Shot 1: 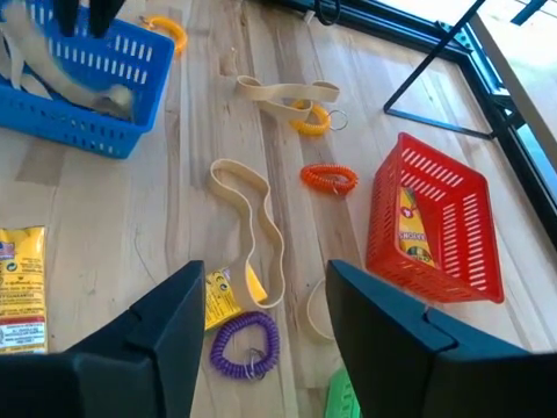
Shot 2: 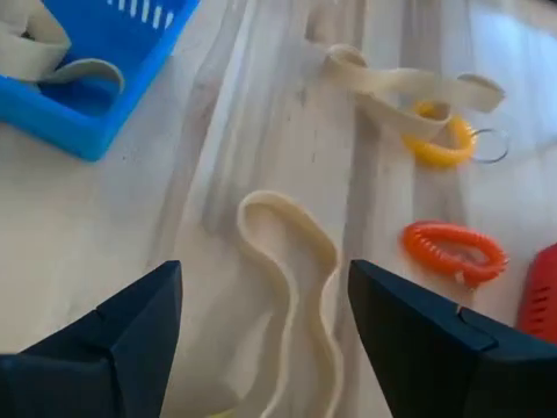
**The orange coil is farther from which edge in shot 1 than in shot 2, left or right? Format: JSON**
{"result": "right"}

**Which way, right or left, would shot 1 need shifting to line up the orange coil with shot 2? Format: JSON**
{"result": "right"}

